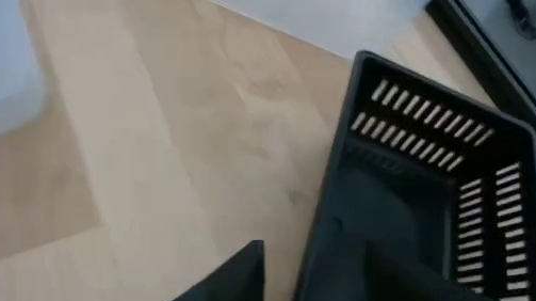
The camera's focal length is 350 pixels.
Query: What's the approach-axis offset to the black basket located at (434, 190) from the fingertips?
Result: 4.2 inches
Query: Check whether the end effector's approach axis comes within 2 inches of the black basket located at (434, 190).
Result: No
